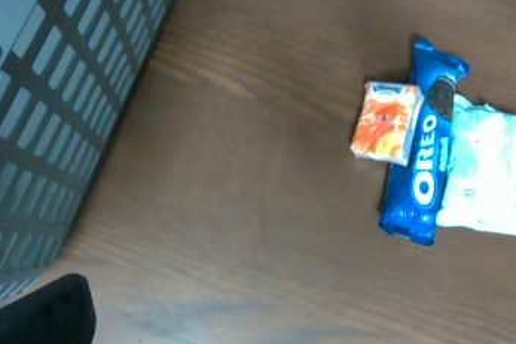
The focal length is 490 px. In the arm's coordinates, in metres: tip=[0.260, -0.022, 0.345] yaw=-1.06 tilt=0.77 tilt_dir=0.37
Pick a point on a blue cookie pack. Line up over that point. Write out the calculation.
Blue cookie pack: at (417, 180)
Where the gripper would land: (261, 285)
Gap right in the image ~ 0.135 m
Gap up in the image ~ 0.092 m
Image right, in the arm's axes = (cos(yaw), sin(yaw)) = (cos(-1.06), sin(-1.06)) = (0.489, -0.872)
Image up, in the arm's axes = (-sin(yaw), cos(yaw)) = (0.872, 0.489)
Move = gap right * image right + gap up * image up = 0.135 * (0.489, -0.872) + 0.092 * (0.872, 0.489) = (0.146, -0.073) m
Target = tip + move = (0.260, -0.022) + (0.146, -0.073) = (0.406, -0.095) m
Length of the move = sqrt(0.146**2 + (-0.073)**2) = 0.163 m
Lined up already (within 0.02 m)? 0.163 >= 0.02, so no
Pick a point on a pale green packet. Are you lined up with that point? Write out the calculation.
Pale green packet: at (489, 131)
Where the gripper would land: (261, 285)
Gap right in the image ~ 0.205 m
Gap up in the image ~ 0.139 m
Image right, in the arm's axes = (cos(yaw), sin(yaw)) = (cos(-1.06), sin(-1.06)) = (0.489, -0.872)
Image up, in the arm's axes = (-sin(yaw), cos(yaw)) = (0.872, 0.489)
Move = gap right * image right + gap up * image up = 0.205 * (0.489, -0.872) + 0.139 * (0.872, 0.489) = (0.221, -0.111) m
Target = tip + move = (0.260, -0.022) + (0.221, -0.111) = (0.481, -0.133) m
Length of the move = sqrt(0.221**2 + (-0.111)**2) = 0.247 m
Lined up (within 0.02 m)? 0.247 >= 0.02, so no
